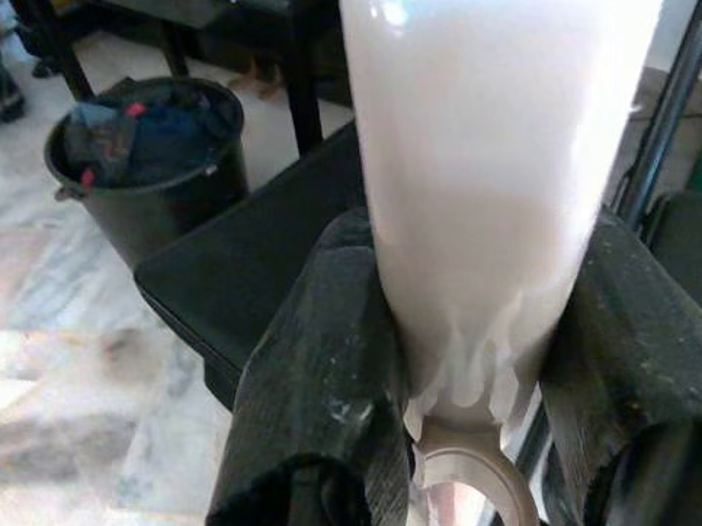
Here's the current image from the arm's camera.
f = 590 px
Prompt: What's the distance from my viewpoint to the point at (x=445, y=349) in cm? Answer in a sentence.
Response: The camera sees the point at (x=445, y=349) at a depth of 6.8 centimeters.

Prompt: Depth of the point at (x=34, y=241) from the viewer in cm? Answer in a sentence.
Response: In camera coordinates, the point at (x=34, y=241) has a depth of 118.0 centimeters.

Prompt: Depth to the point at (x=83, y=377), please. (in cm) Answer in a sentence.
Response: From where the picture was taken, the point at (x=83, y=377) is about 97.3 centimeters away.

Prompt: How far away from the viewer does the point at (x=80, y=317) sit in cm? Answer in a sentence.
Response: In camera coordinates, the point at (x=80, y=317) has a depth of 104.9 centimeters.

